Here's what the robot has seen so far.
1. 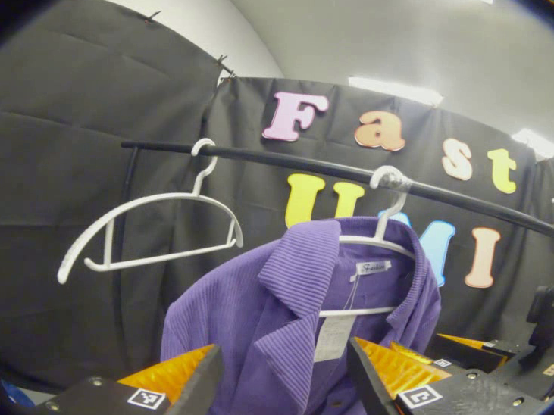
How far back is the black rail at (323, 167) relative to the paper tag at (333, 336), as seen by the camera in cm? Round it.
6 centimeters
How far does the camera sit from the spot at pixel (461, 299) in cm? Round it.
71 centimeters
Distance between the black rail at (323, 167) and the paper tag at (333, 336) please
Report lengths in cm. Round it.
25 centimeters
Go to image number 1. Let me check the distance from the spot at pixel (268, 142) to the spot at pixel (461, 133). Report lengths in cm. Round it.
107 centimeters
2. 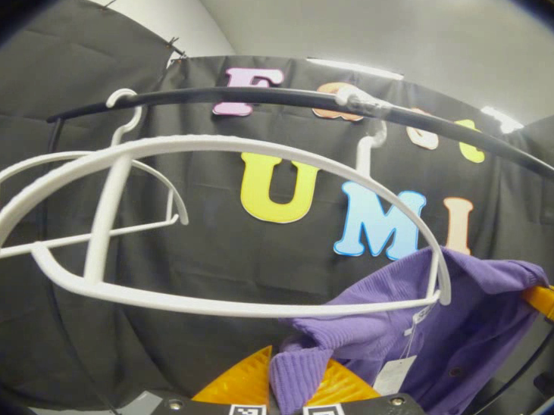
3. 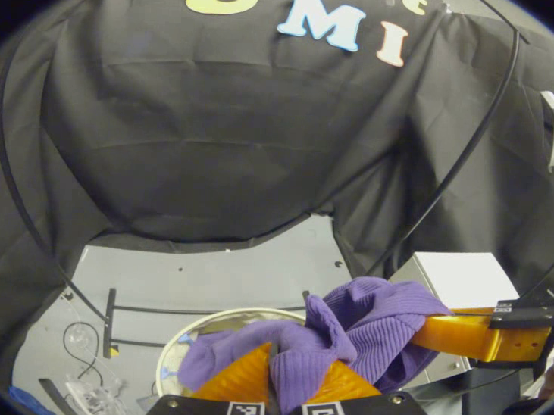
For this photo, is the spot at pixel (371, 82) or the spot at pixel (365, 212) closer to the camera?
the spot at pixel (371, 82)
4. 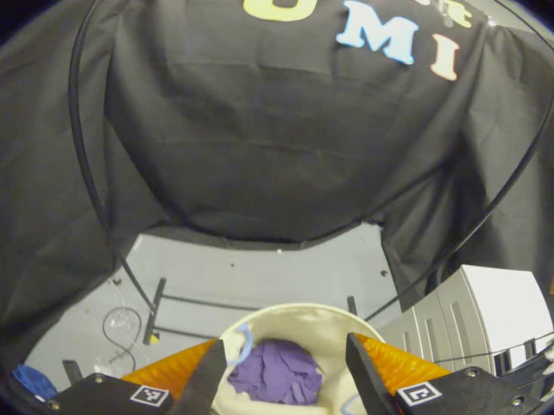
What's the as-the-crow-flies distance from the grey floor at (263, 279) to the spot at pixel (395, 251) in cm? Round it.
82 centimeters
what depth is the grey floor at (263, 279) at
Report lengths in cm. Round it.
107 centimeters
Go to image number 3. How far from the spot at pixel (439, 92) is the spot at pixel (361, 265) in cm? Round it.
113 centimeters
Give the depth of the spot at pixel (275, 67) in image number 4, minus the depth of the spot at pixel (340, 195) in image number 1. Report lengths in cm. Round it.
-30 centimeters
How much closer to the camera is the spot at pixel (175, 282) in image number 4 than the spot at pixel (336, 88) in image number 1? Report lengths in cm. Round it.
20 centimeters
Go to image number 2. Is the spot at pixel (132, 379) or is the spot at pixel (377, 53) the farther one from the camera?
the spot at pixel (377, 53)
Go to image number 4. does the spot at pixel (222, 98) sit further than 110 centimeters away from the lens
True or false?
false
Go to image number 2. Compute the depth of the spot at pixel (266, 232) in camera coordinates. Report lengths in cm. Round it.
89 centimeters
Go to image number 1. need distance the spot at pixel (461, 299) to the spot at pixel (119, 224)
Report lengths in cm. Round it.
121 centimeters
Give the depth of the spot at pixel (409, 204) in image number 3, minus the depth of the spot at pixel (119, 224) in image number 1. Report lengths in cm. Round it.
61 centimeters
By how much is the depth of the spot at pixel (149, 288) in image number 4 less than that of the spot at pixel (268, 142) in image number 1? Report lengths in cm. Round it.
26 centimeters
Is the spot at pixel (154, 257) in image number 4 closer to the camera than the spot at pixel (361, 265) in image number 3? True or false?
true
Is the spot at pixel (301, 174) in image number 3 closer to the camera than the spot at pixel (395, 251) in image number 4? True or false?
true
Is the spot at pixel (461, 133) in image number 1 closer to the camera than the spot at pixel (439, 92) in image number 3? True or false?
false
